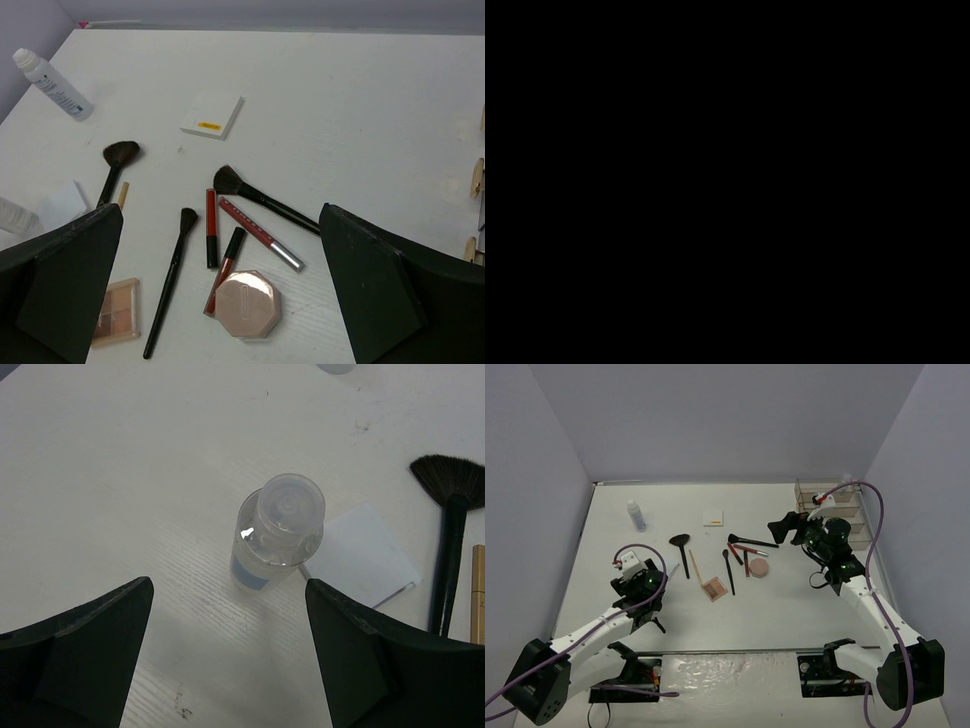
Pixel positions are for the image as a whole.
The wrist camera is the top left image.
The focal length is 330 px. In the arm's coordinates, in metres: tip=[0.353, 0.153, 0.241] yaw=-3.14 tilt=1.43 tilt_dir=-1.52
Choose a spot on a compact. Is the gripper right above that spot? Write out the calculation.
Compact: at (247, 303)
Where the gripper would land: (299, 303)
Offset right in the image ~ -0.048 m
Offset up in the image ~ -0.001 m
Image right, in the arm's axes = (cos(yaw), sin(yaw)) = (cos(-3.14), sin(-3.14)) = (-1.000, -0.002)
Image up, in the arm's axes = (-sin(yaw), cos(yaw)) = (0.002, -1.000)
Move = offset right * image right + offset up * image up = -0.048 * (-1.000, -0.002) + (-0.001) * (0.002, -1.000) = (0.048, 0.001) m
New position = tip + move = (0.353, 0.153) + (0.048, 0.001) = (0.401, 0.154) m
Distance to move = sqrt(0.048**2 + 0.001**2) = 0.048 m
Lined up (within 0.02 m)? 0.048 >= 0.02, so no
